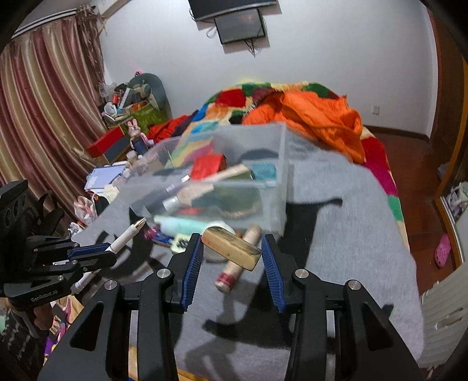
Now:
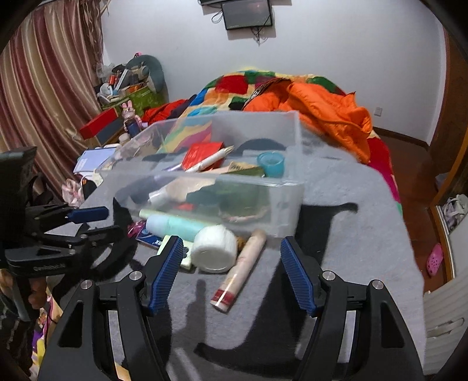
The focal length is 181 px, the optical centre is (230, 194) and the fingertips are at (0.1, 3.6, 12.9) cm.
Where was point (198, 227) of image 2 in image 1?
[203, 226]
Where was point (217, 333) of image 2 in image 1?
[221, 311]
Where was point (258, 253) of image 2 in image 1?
[254, 243]
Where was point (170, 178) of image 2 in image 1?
[178, 187]
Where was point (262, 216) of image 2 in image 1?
[255, 212]
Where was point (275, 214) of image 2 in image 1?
[264, 210]
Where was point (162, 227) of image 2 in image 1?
[174, 229]
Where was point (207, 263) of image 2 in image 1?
[212, 254]
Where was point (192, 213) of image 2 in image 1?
[197, 215]
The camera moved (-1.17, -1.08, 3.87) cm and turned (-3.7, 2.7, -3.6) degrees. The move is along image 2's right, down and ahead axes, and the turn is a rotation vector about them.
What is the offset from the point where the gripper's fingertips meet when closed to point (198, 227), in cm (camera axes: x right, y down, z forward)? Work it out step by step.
In image 1: (203, 226)
Lens distortion: small
Corrected for the turn = (203, 226) rotated by (3.7, -2.7, 3.6) degrees = (193, 212)
Disparity in y = 212 - 227 = -15 px
Pixels from centre = 212 - 194 = 18 px
Depth = (focal length × move down - pixels from centre × move ahead) / disparity = (181 × (-1.08) - 18 × 3.87) / (-15) = (-195.48 - 69.66) / (-15) = -265.14 / (-15) = 17.7 cm
Right of the camera = (x - centre x) × depth / focal length = (198 - 230) × 17.7 / 181 = -3.1 cm
Down from the camera = (y - centre y) × depth / focal length = (227 - 194) × 17.7 / 181 = 3.2 cm
From the fingertips = (right, down, depth) - fingertips = (-3.1, 3.2, 17.7) - (0.1, 3.6, 12.9) = (-3.2, -0.4, 4.8) cm
If I closed now, would that point be between the fingertips? no
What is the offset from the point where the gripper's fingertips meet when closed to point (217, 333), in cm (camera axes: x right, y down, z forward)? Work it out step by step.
In image 1: (221, 311)
Lens distortion: too large to triangulate
Depth ≈ 11.1 cm
Right of the camera ≈ -1.0 cm
Down from the camera ≈ 10.9 cm
From the fingertips = (right, down, depth) - fingertips = (-1.0, 10.9, 11.1) - (0.1, 3.6, 12.9) = (-1.1, 7.3, -1.8) cm
If I closed now, would that point be between the fingertips? no
